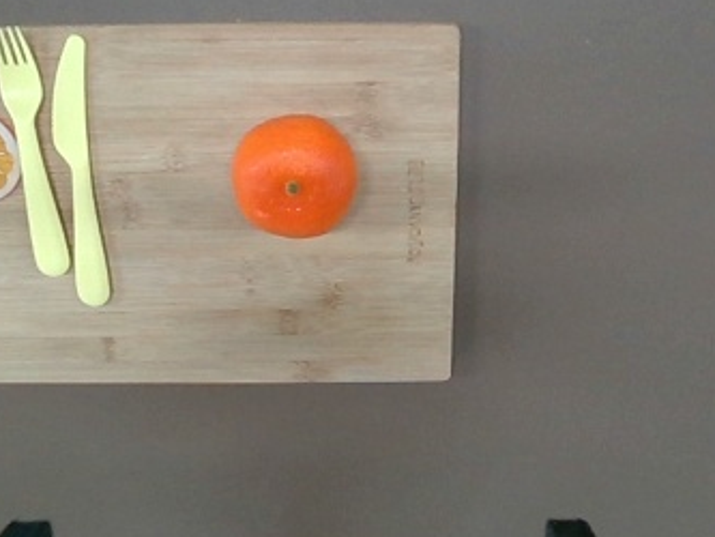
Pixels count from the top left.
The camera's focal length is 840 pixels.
[request] gripper aperture needed for the orange seen at x=293, y=162? A rough figure will do. Don't use digits.
[reply] Seven centimetres
[request] Could you tell me how far apart the knife seen at x=69, y=91 and the orange seen at x=293, y=162 really are? A rough figure will do. Don't use digits.
[reply] Fifteen centimetres
[request] What distance separates the knife seen at x=69, y=91 from the camera? A rough figure will do. Don't use digits.
[reply] Fifty-one centimetres
